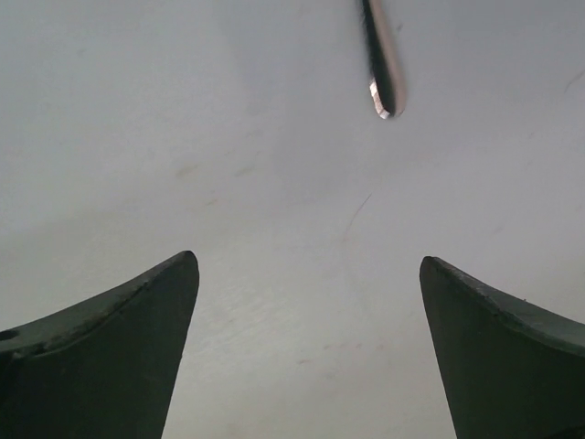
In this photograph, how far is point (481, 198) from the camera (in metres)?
0.256

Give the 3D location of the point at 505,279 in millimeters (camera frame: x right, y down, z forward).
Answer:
(169, 47, 301)

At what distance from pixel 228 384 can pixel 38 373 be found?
0.807 ft

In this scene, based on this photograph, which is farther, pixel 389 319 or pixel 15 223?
pixel 389 319

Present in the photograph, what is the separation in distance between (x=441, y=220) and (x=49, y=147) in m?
0.228

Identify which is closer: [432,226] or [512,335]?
[512,335]

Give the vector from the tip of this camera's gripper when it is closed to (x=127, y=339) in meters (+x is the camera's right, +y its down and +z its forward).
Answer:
(-0.046, 0.011, -0.052)

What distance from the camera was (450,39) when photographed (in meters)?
0.200

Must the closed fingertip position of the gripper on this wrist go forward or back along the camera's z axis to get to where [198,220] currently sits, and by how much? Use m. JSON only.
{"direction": "forward", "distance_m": 0.073}

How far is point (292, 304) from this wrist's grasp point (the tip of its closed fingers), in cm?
12.4

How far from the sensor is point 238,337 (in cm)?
27.1

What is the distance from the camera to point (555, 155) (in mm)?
252

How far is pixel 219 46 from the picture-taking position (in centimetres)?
18.1

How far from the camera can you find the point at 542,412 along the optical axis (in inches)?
2.73

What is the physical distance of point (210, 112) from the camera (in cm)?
19.5

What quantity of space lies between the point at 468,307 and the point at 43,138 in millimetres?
192

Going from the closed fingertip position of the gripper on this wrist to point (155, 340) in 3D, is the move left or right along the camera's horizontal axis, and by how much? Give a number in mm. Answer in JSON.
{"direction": "left", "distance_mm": 45}

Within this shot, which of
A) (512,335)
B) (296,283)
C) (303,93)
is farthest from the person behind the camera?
(296,283)

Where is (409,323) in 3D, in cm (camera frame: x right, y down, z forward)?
(9.1, 8.1, 30.1)

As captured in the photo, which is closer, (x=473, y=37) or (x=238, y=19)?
(x=238, y=19)

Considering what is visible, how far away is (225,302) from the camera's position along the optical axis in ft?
0.834

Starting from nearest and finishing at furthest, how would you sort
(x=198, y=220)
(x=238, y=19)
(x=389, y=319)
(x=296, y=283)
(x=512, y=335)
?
(x=512, y=335) → (x=238, y=19) → (x=198, y=220) → (x=296, y=283) → (x=389, y=319)

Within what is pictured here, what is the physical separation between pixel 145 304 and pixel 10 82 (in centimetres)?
13.2

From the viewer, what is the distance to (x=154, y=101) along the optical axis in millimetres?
187

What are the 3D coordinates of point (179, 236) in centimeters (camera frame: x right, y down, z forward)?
(-6.3, 1.0, 22.5)

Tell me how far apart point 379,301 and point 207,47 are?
200 mm

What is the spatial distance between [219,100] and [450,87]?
0.125 meters
